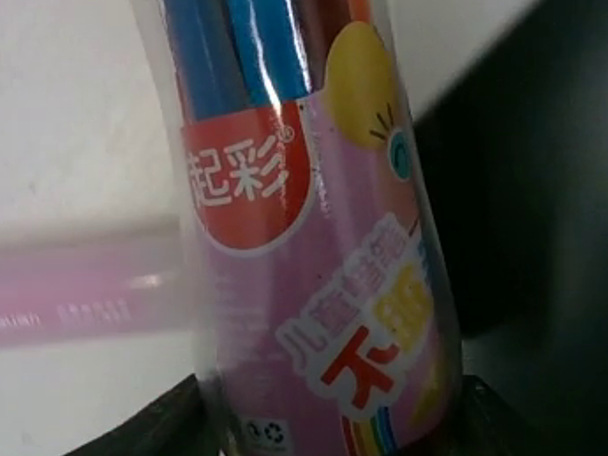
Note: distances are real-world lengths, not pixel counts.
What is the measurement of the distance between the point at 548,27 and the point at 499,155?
26 mm

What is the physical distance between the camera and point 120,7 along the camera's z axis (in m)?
0.145

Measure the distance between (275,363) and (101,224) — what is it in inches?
2.64

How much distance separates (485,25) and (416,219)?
4.3 centimetres

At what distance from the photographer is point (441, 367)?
0.404 ft

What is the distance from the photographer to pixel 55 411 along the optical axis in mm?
186

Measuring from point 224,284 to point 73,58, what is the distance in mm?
64

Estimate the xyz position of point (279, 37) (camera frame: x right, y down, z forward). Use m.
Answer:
(-0.003, -0.028, 0.107)

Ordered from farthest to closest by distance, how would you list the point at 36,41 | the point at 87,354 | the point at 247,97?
the point at 87,354 → the point at 36,41 → the point at 247,97

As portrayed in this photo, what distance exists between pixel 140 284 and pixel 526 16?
0.101m

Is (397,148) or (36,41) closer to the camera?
(397,148)

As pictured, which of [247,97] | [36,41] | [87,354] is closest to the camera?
[247,97]

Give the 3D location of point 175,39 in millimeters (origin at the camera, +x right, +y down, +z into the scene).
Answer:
(-20, -29, 113)

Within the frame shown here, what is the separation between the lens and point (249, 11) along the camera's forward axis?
10.7 cm

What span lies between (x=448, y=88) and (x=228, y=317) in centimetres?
6.4

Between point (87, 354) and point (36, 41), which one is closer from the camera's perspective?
point (36, 41)

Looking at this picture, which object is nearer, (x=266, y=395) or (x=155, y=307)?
(x=266, y=395)

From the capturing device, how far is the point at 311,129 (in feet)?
0.359

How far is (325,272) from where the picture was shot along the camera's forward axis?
0.112m

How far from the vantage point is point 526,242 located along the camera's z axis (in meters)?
0.147

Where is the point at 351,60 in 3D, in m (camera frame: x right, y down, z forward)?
(0.008, -0.026, 0.111)

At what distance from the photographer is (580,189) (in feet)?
0.461

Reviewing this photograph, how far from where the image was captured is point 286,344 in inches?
4.52
